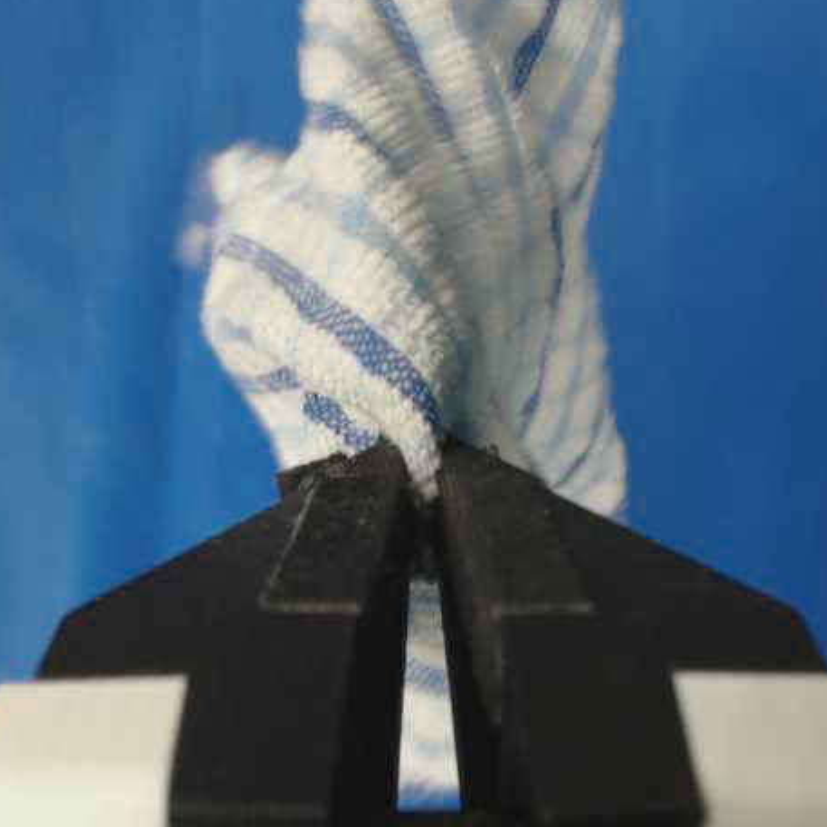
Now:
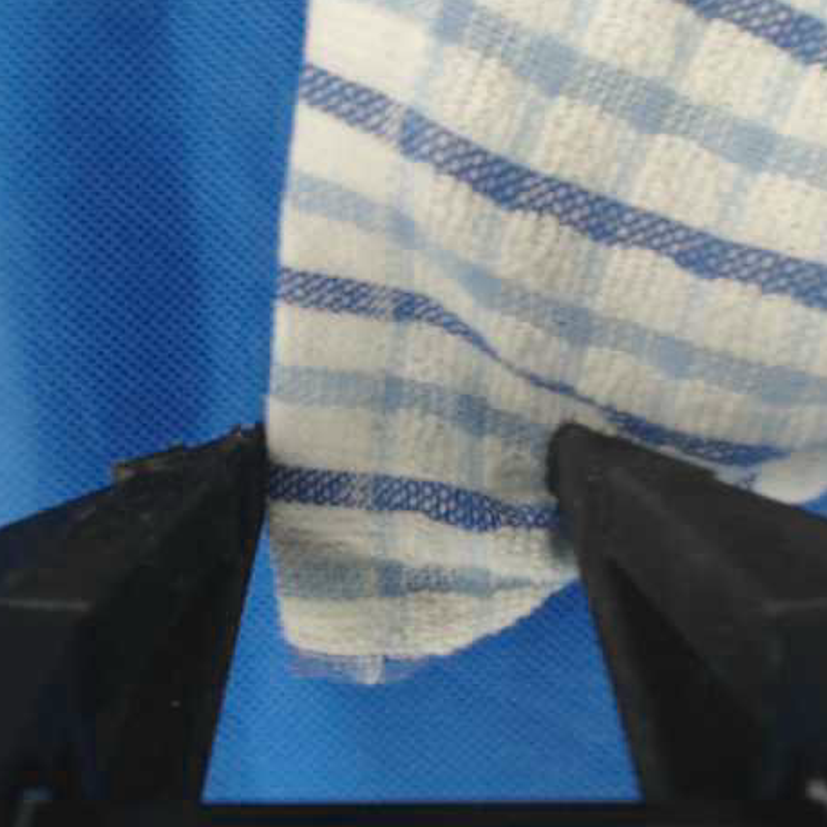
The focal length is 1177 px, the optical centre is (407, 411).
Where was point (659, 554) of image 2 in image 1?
on the gripper
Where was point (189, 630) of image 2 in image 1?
on the gripper
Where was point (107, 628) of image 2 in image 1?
on the gripper
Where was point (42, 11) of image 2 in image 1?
[127, 459]
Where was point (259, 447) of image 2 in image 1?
on the gripper
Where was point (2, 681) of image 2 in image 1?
on the gripper
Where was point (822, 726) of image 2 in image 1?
on the gripper
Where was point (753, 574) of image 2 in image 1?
on the gripper
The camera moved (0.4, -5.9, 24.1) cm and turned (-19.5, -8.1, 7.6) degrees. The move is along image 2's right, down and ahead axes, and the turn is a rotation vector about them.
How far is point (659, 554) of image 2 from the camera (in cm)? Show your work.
Match in image 1: it moves with the camera, so can't triangulate
Depth by eye ≈ 11.3 cm
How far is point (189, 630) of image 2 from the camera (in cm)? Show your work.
Match in image 1: it moves with the camera, so can't triangulate
Depth by eye ≈ 12.7 cm
